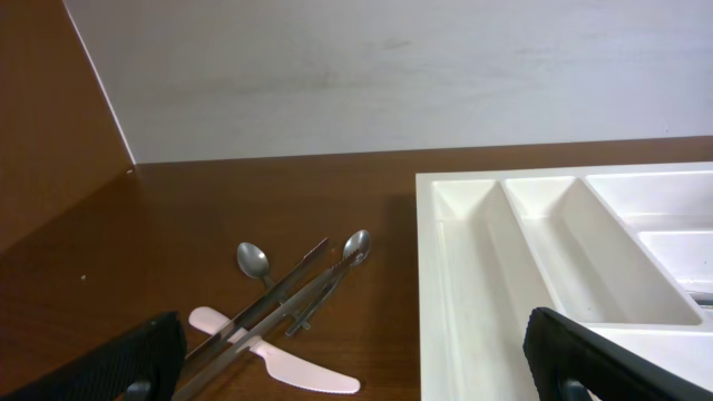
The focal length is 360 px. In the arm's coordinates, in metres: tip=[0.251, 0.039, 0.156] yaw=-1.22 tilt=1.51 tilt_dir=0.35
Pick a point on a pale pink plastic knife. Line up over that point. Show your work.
Pale pink plastic knife: at (291, 369)
Going straight down, the gripper lands: below the image
Error right in the image: about -0.067 m
Error up in the image: about 0.108 m
Image right, in the arm's axes = (cos(yaw), sin(yaw)) = (cos(-1.22), sin(-1.22)) = (0.344, -0.939)
Image up, in the arm's axes = (-sin(yaw), cos(yaw)) = (0.939, 0.344)
Move = error right * image right + error up * image up = -0.067 * (0.344, -0.939) + 0.108 * (0.939, 0.344) = (0.078, 0.100) m
New position = tip + move = (0.251, 0.039) + (0.078, 0.100) = (0.329, 0.139) m
Distance to move = sqrt(0.078^2 + 0.100^2) = 0.127 m
Lined up to begin with (within 0.02 m)? 0.127 >= 0.02, so no
